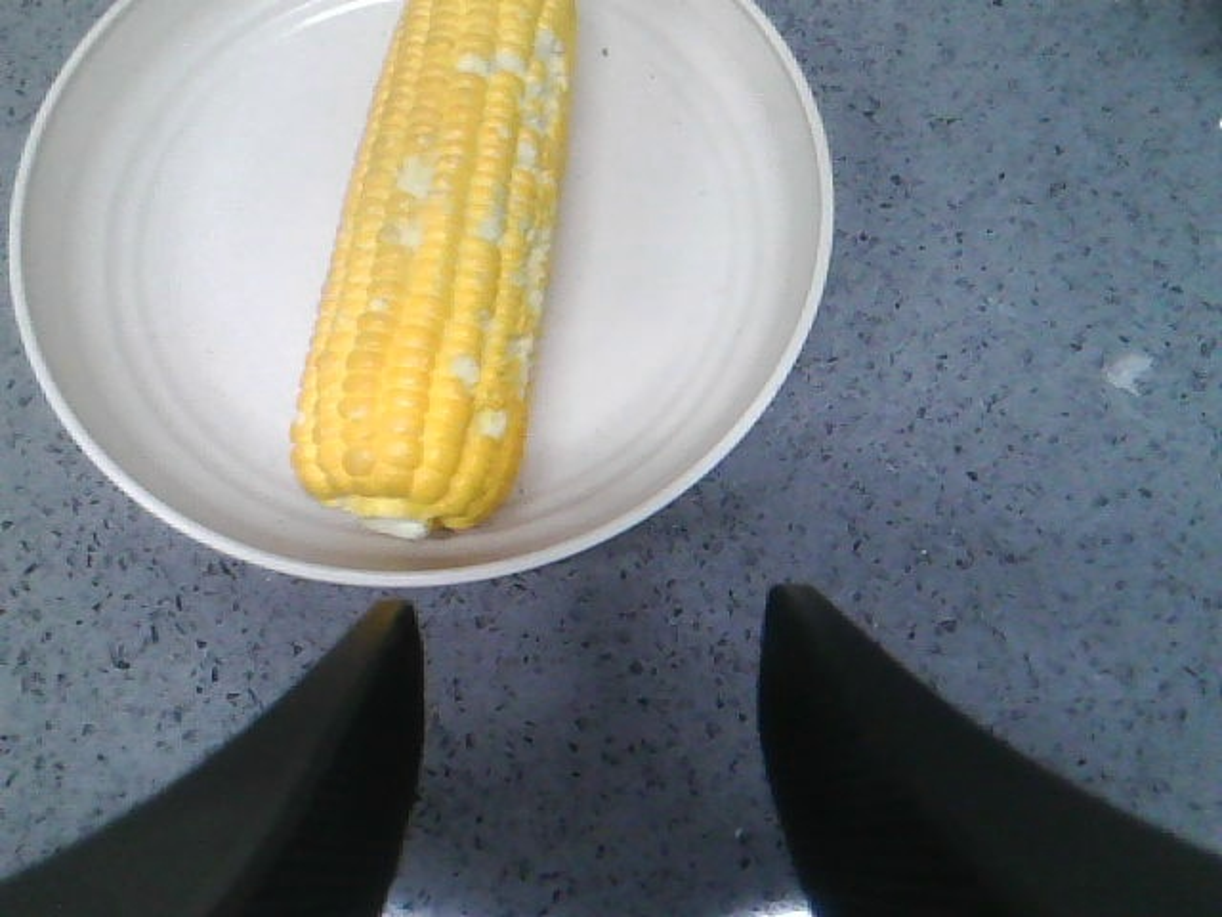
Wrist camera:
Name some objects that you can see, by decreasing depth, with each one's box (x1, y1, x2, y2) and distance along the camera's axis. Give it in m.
1. white plate: [11, 0, 832, 586]; 0.246 m
2. yellow corn cob: [292, 0, 577, 537]; 0.179 m

